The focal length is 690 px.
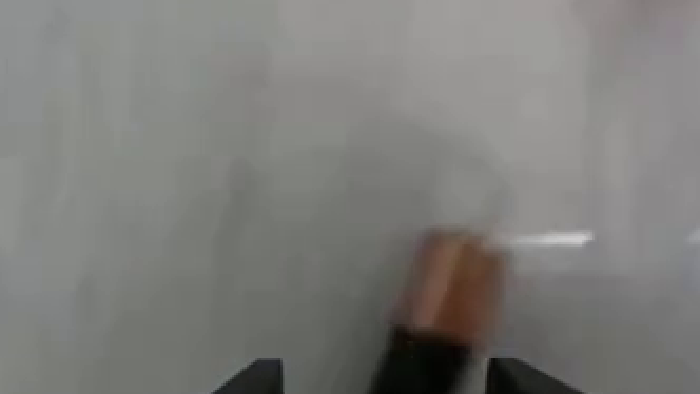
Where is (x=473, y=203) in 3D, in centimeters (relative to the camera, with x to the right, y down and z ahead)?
(2.1, 0.1, 11.8)

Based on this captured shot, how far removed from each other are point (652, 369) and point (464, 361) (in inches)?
1.32

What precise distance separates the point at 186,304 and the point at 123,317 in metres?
0.012

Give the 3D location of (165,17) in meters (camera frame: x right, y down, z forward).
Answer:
(-0.032, -0.030, 0.119)

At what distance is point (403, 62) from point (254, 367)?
0.057 meters

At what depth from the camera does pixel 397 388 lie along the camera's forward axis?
0.351 feet

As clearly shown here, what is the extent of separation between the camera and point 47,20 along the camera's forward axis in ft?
0.391

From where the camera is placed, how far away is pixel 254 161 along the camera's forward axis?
0.388ft

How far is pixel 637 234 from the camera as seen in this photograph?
0.118 m

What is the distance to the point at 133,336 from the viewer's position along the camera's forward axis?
4.58 inches

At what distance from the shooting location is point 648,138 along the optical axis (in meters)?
0.118

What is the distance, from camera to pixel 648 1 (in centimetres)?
12.0

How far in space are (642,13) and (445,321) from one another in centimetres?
6.1

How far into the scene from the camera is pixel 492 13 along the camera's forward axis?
12.0 cm

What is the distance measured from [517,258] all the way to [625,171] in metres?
0.023

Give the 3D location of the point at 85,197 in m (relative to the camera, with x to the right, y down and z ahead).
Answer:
(-0.046, 0.000, 0.118)

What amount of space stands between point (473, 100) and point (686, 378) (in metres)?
0.060

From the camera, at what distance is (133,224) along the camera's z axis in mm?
117
